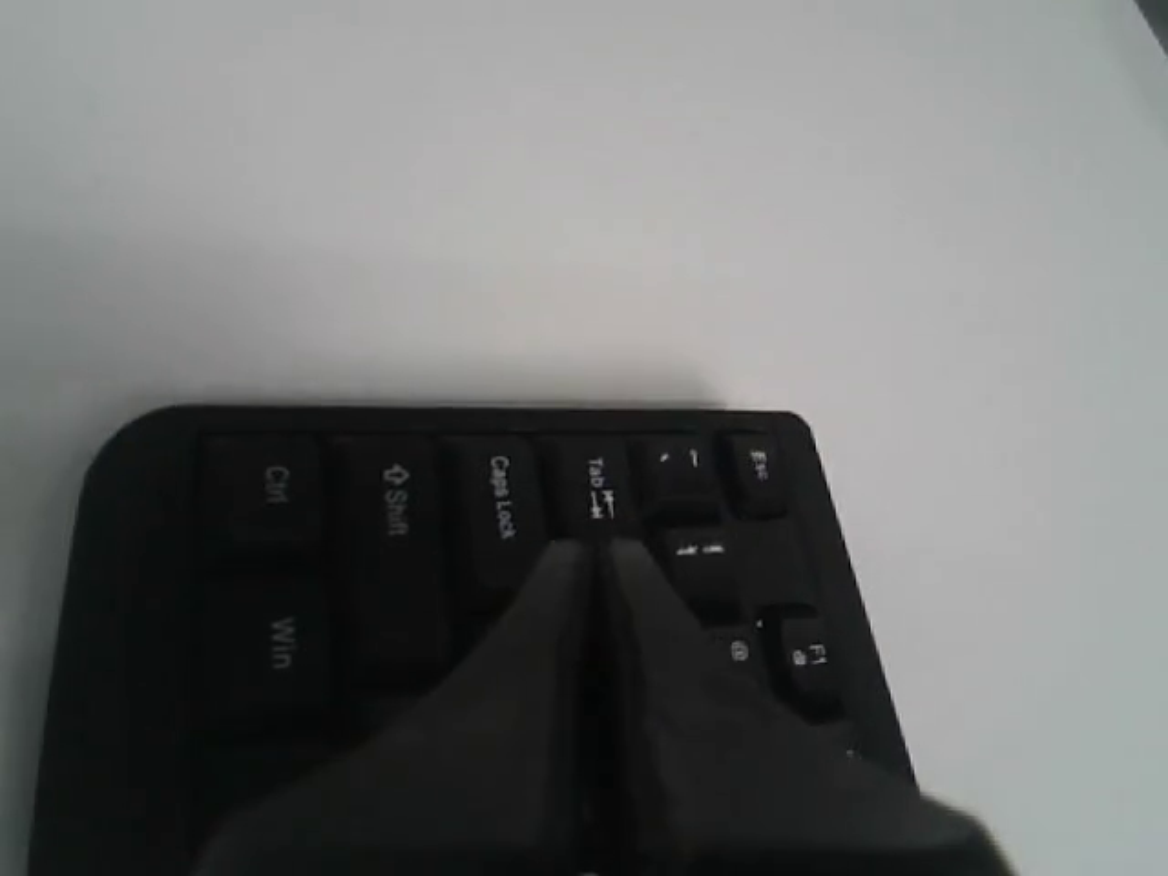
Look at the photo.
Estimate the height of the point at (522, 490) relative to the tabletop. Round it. 2 centimetres.
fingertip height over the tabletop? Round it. 5 centimetres.
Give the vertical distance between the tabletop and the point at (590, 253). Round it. 0 centimetres.
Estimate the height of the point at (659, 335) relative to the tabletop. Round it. 0 centimetres.
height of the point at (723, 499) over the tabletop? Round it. 2 centimetres.
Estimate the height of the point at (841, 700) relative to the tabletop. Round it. 2 centimetres.
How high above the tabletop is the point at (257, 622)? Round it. 2 centimetres.
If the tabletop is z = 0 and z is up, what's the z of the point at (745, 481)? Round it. 2 centimetres.
